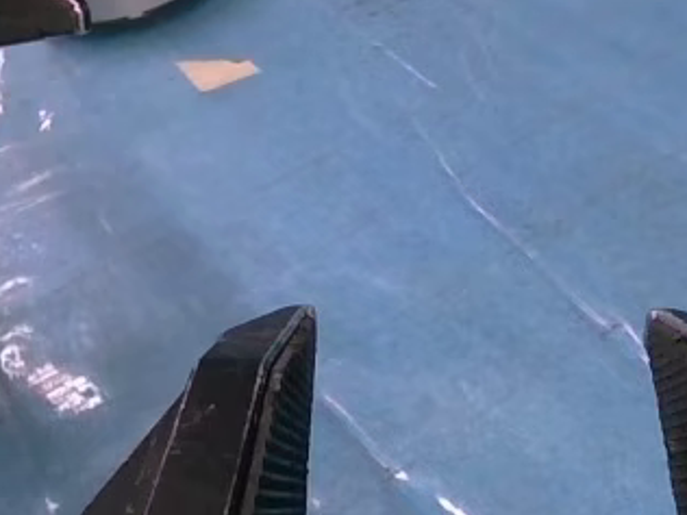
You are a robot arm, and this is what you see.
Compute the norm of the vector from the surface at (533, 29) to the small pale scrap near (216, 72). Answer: ~12.1 centimeters
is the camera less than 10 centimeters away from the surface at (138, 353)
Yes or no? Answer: no
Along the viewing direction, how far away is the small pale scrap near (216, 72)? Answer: ~33.1 centimeters
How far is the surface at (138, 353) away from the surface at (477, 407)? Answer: ~9.3 centimeters
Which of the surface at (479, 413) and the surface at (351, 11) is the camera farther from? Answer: the surface at (351, 11)
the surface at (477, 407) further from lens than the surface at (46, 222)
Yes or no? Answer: no
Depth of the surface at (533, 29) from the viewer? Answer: ~32.2 centimeters
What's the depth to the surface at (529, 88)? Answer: ~29.6 centimeters
